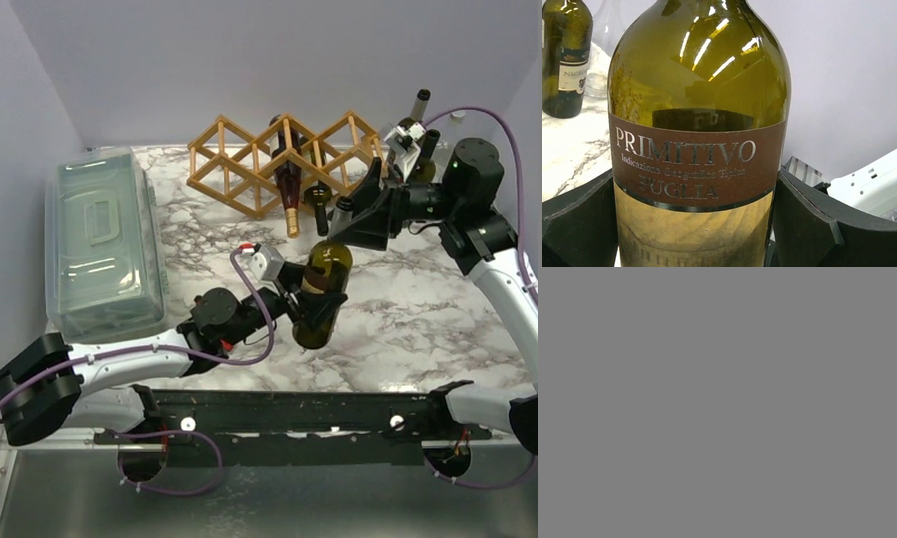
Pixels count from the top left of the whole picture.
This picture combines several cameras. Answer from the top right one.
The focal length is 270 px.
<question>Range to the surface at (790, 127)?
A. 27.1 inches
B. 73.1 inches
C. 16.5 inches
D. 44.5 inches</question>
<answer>A. 27.1 inches</answer>
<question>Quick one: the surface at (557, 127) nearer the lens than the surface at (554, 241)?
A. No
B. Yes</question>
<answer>A. No</answer>
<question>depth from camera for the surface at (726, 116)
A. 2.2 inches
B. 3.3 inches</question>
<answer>B. 3.3 inches</answer>
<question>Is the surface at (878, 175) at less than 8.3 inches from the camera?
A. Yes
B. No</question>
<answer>B. No</answer>
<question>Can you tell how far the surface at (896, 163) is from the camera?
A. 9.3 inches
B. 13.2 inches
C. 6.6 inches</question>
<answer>B. 13.2 inches</answer>
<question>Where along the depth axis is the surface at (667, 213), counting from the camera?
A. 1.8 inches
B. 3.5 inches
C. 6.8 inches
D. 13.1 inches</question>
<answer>B. 3.5 inches</answer>
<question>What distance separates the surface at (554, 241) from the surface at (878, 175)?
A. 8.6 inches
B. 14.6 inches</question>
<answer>B. 14.6 inches</answer>
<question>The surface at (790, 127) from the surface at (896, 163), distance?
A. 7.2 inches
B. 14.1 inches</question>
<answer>B. 14.1 inches</answer>
